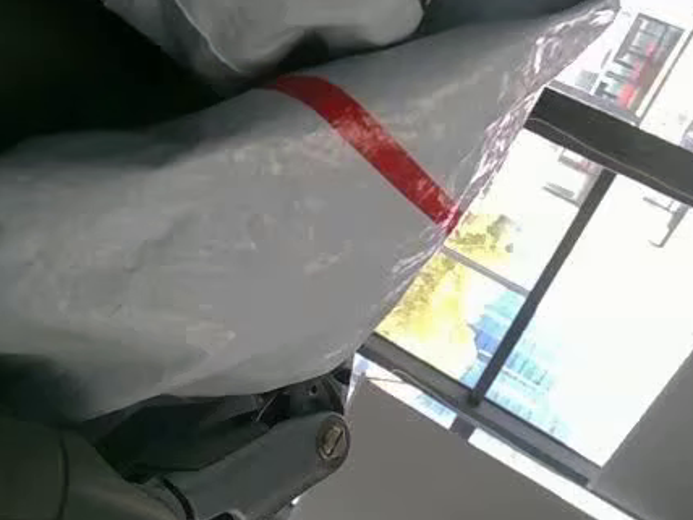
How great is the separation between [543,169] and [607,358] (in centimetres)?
65.5

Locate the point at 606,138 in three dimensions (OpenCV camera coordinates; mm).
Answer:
(778, -364, 2198)

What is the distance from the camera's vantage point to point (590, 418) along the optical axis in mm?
2385

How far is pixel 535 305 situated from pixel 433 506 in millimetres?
734

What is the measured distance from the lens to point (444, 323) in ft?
8.242

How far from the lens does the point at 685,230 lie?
7.220 ft

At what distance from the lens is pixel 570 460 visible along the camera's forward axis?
2.373 meters

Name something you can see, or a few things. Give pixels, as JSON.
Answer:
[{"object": "package", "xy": [219, 227]}]

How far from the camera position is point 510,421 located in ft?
8.028

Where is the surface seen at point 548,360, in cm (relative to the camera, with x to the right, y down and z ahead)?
(67.7, 34.3, 240.9)

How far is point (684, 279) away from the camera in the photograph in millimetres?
2225

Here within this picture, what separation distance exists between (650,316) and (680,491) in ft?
1.805

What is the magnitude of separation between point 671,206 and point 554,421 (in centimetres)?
79.7

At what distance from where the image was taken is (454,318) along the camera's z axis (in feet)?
8.189

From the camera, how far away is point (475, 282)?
245.4 centimetres
